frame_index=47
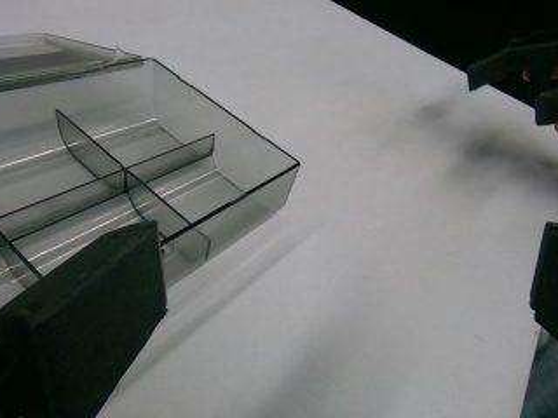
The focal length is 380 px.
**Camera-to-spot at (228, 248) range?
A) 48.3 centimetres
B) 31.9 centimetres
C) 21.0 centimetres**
C

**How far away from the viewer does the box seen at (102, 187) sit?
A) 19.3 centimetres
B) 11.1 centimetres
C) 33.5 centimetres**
A

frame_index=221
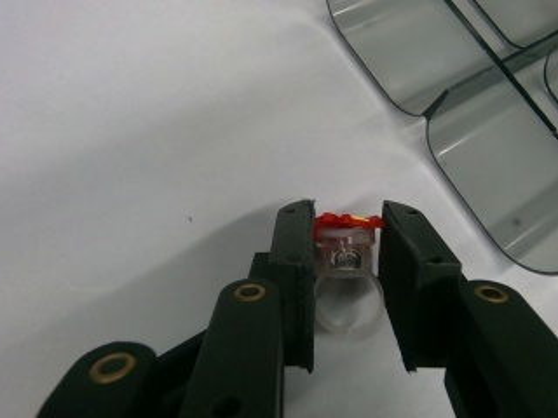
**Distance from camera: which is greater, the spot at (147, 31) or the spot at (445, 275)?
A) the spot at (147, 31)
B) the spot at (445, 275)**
A

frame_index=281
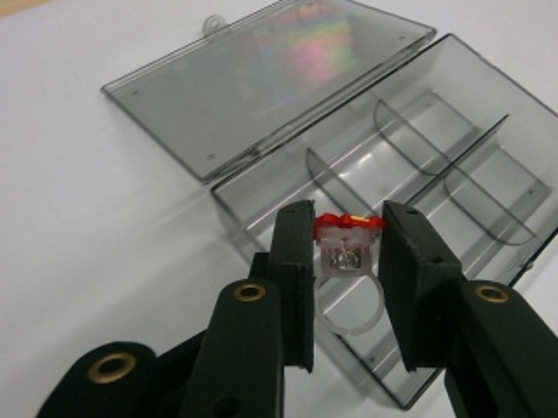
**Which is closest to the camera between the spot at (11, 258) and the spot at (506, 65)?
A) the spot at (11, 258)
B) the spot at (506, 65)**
A

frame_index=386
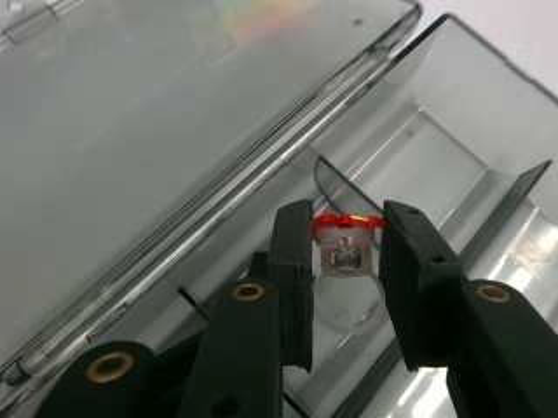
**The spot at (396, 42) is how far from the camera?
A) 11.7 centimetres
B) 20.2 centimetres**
A

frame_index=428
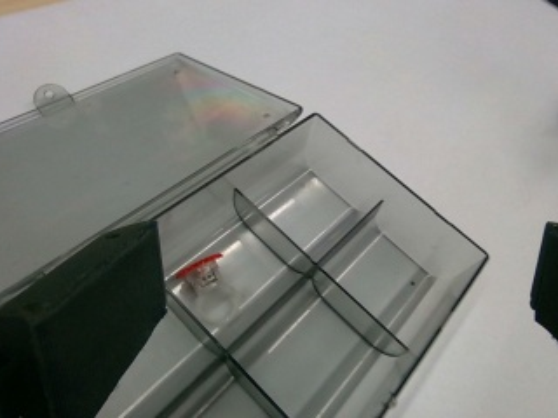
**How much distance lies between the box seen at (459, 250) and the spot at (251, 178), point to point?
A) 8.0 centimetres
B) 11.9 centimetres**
B

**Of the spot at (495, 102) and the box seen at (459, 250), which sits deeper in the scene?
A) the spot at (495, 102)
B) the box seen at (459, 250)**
A

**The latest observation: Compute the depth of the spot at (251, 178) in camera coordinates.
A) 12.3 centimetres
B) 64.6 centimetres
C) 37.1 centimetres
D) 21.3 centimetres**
D

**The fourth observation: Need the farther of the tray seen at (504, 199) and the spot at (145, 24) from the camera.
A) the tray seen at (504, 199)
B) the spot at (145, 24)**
B

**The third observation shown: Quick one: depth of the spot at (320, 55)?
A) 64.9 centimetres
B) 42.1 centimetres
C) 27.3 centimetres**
C

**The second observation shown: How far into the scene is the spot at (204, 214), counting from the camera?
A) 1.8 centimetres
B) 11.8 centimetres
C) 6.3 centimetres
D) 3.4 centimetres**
B

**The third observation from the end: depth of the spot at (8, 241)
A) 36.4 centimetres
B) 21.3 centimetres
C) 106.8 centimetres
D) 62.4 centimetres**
B

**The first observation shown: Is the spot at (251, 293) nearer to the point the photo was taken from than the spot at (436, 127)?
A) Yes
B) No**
A

